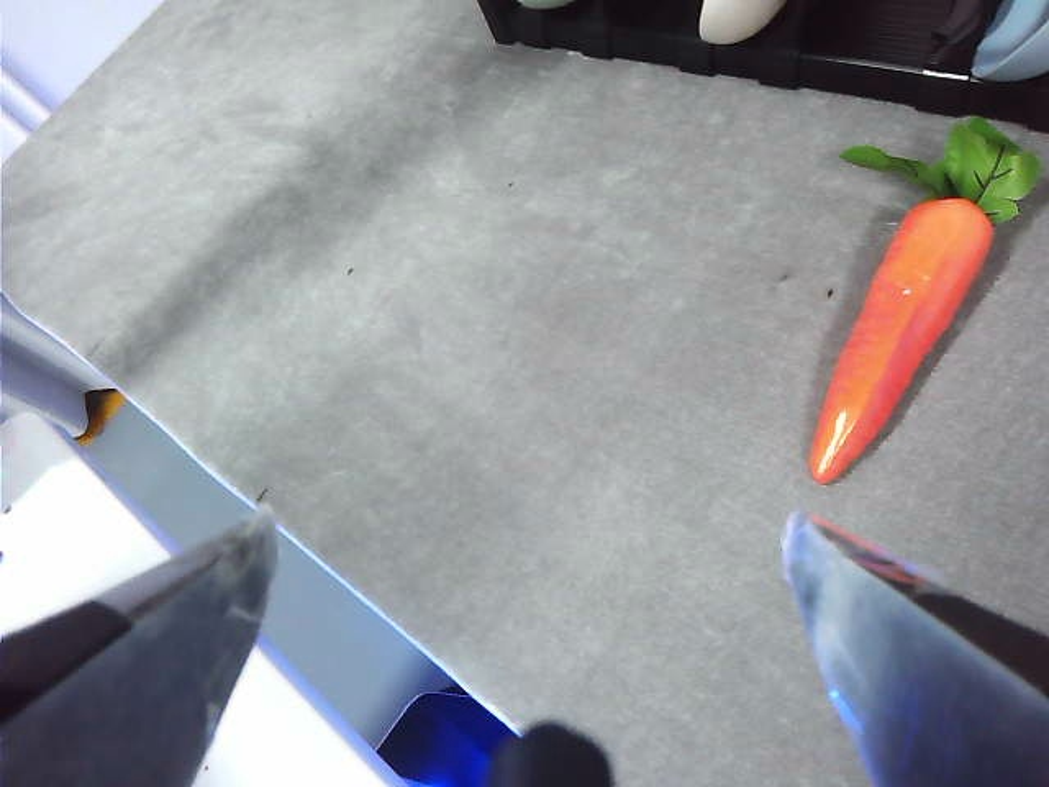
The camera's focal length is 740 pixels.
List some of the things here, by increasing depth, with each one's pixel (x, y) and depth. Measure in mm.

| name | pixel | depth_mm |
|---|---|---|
| orange toy carrot | [940, 248] | 321 |
| black plastic crate | [913, 53] | 413 |

